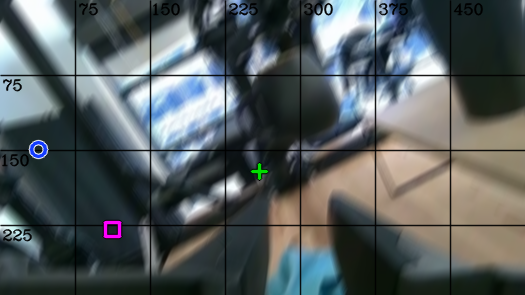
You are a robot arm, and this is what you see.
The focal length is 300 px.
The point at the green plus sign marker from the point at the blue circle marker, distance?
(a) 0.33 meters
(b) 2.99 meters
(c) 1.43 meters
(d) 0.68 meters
b
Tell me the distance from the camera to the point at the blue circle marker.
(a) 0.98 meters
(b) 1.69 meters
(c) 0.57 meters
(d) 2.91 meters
d
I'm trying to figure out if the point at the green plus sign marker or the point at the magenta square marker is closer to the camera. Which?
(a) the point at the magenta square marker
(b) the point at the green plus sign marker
b
